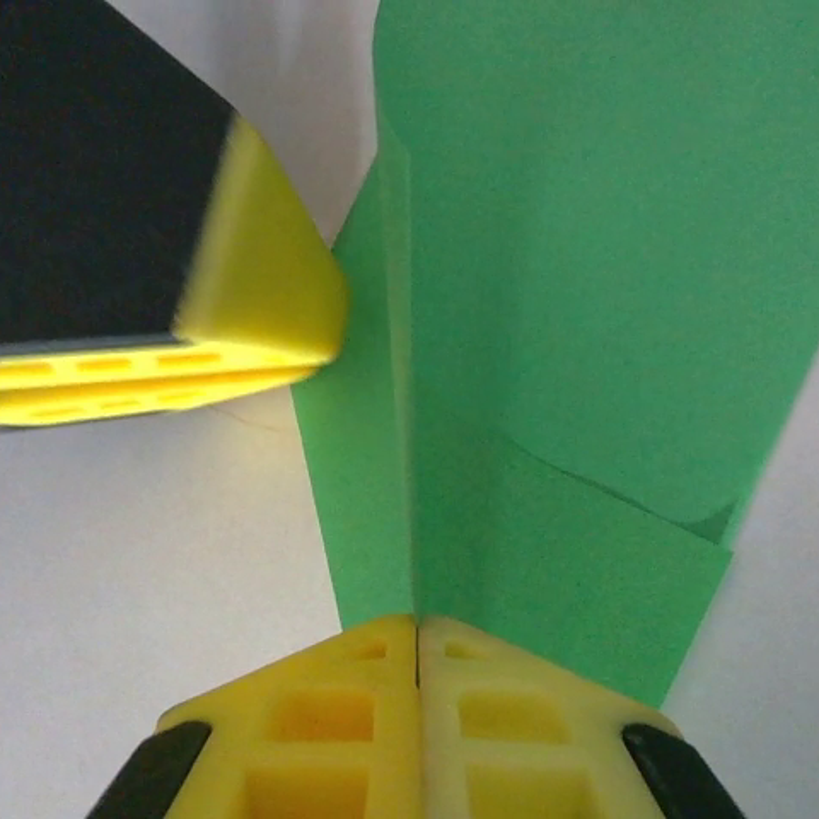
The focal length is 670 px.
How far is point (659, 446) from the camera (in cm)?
11.2
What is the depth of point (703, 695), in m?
0.102
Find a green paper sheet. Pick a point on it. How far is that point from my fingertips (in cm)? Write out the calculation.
Where the fingertips would meet: at (417, 649), depth: about 9.4 cm
Green paper sheet: at (599, 246), depth: about 12.2 cm
Forward = object depth - fingertip depth = 12.2 - 9.4 = 2.8 cm
Right of the fingertips: about 3.4 cm
Down from the fingertips: about -6.3 cm
Total distance = sqrt(forward^2 + right^2 + down^2) = sqrt(2.8^2 + 3.4^2 + (-6.3)^2) = 7.7 cm
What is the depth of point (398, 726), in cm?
6.3
